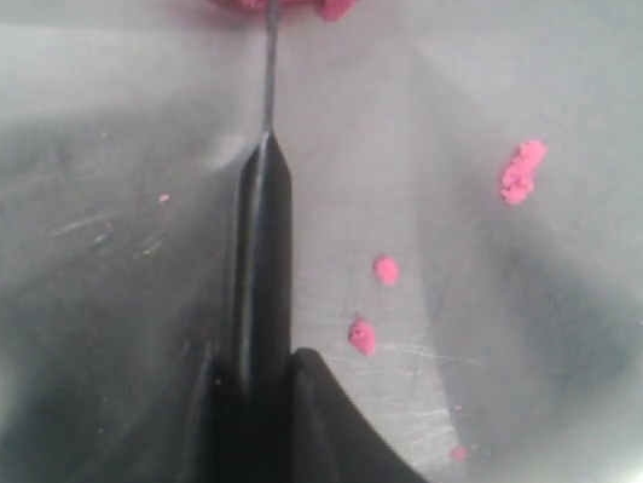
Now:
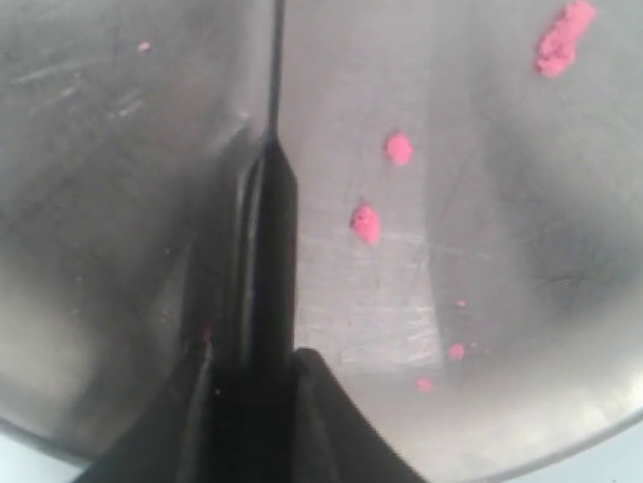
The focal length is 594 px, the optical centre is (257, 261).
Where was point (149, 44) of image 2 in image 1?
[168, 196]
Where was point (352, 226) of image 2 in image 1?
[350, 340]
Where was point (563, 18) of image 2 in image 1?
[519, 155]
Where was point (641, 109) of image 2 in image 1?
[600, 225]
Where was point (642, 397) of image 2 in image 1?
out of view
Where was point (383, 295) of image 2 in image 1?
[384, 402]
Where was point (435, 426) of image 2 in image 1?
out of view
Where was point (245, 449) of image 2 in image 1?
on the gripper
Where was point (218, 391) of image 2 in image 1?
on the gripper
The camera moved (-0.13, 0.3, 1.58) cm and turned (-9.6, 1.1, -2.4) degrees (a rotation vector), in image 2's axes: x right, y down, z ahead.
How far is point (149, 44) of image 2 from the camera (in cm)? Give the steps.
In image 1: (168, 196)
Lens distortion: small
Without the rotation = (168, 196) rotated by (9.6, -1.1, 2.4) degrees = (158, 88)
Disparity in y = 88 - 44 = 44 px
Pixels from centre = 88 - 261 = -173 px
Depth = (focal length × move down - pixels from centre × move ahead) / disparity = (594 × 0.3 - (-173) × 1.58) / 44 = (178.2 - (-273.34)) / 44 = 451.54 / 44 = 10.3 cm
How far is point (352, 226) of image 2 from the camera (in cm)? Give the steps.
In image 1: (350, 340)
Lens distortion: small
Without the rotation = (350, 340) rotated by (9.6, -1.1, 2.4) degrees = (336, 243)
Disparity in y = 243 - 226 = 17 px
Pixels from centre = 243 - 261 = -18 px
Depth = (focal length × move down - pixels from centre × move ahead) / disparity = (594 × 0.3 - (-18) × 1.58) / 17 = (178.2 - (-28.44)) / 17 = 206.64 / 17 = 12.2 cm
